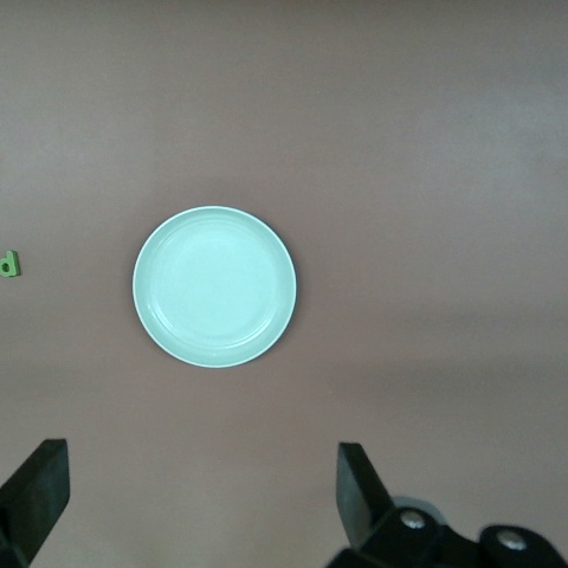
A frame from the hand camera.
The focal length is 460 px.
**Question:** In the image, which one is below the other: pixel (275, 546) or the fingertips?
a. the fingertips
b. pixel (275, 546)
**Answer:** b.

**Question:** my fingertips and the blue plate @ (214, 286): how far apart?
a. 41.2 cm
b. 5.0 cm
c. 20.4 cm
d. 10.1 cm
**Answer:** a.

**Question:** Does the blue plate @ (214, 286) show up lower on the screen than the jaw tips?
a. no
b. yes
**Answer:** a.

